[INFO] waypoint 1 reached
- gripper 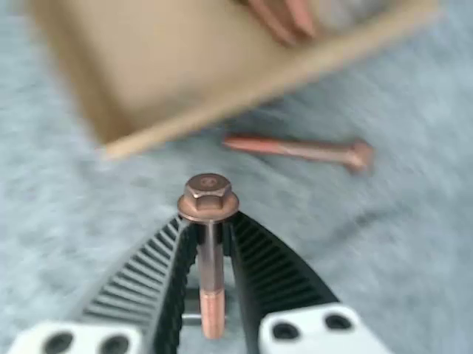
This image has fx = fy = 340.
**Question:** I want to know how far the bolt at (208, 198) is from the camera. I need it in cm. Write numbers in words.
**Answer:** Twelve centimetres

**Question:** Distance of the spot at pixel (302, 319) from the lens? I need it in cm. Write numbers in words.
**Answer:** Seven centimetres

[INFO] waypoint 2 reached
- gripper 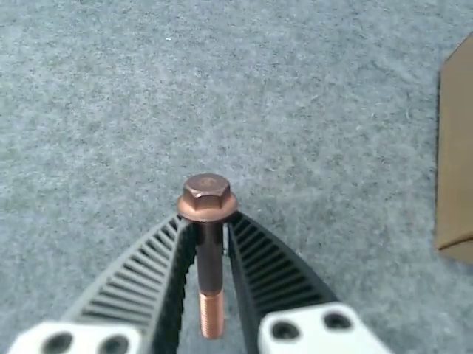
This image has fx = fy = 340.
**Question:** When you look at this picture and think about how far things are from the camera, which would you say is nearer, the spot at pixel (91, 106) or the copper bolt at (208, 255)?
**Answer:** The copper bolt at (208, 255)

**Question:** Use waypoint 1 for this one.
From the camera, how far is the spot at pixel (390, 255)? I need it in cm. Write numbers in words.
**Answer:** Sixteen centimetres

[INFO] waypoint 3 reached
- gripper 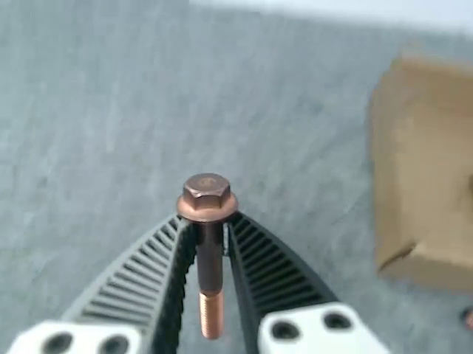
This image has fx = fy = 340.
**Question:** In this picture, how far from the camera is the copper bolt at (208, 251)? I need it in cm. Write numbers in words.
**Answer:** Twelve centimetres

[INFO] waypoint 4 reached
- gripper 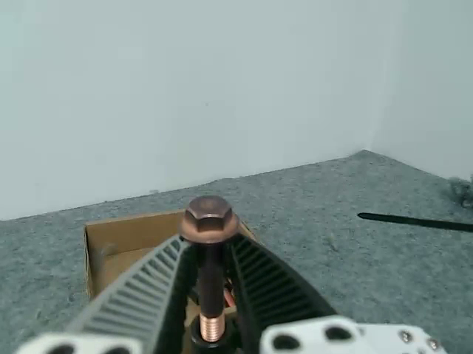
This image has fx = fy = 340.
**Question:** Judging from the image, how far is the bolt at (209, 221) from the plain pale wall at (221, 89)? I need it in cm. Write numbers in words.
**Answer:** Fifty-seven centimetres

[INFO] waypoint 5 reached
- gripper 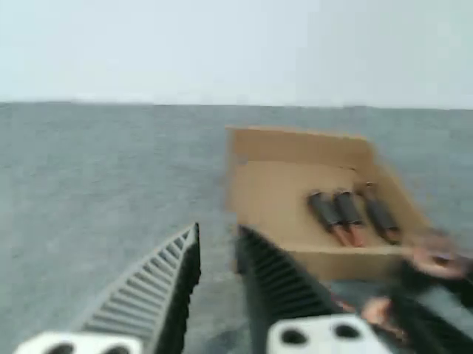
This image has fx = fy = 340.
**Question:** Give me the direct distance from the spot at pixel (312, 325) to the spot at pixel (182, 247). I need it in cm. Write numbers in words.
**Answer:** Five centimetres

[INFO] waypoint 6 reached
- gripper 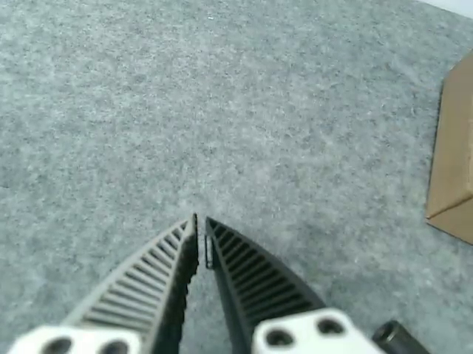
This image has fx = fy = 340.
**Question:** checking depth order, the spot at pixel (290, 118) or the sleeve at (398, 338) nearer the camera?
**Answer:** The sleeve at (398, 338)

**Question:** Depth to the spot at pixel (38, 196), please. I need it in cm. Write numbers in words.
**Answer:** Eighteen centimetres

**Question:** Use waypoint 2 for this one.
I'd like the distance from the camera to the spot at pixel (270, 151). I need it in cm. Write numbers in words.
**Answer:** Twenty-three centimetres

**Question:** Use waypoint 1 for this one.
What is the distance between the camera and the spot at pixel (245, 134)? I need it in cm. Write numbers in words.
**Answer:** Sixteen centimetres

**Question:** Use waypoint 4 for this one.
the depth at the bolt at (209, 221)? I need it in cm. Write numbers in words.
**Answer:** Twelve centimetres

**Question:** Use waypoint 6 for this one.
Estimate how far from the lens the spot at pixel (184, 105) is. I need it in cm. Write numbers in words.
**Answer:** Twenty-one centimetres

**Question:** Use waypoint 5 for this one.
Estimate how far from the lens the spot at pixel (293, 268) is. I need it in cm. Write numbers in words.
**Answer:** Nine centimetres

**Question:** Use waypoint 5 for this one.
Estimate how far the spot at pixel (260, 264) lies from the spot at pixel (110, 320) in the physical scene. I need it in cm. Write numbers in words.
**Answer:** Four centimetres

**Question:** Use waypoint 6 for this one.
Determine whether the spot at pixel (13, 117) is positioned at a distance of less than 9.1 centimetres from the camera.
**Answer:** No

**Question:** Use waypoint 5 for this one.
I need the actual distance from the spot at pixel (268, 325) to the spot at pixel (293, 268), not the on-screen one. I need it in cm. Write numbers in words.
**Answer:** Two centimetres

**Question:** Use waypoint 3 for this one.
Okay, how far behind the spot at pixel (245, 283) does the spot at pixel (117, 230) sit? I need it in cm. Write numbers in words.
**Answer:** Thirteen centimetres

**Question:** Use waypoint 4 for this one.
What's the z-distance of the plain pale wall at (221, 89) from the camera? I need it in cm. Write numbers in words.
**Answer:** Sixty-five centimetres

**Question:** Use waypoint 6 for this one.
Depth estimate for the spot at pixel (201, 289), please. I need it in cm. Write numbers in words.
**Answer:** Sixteen centimetres

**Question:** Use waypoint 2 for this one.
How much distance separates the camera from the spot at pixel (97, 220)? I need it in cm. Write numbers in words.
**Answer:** Twenty centimetres

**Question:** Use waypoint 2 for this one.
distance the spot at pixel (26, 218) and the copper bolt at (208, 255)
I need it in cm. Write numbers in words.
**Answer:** Thirteen centimetres

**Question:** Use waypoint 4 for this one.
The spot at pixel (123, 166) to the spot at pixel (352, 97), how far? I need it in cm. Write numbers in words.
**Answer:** Fifty-nine centimetres

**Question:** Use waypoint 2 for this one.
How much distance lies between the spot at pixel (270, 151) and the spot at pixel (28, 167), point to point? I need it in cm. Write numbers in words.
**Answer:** Fifteen centimetres

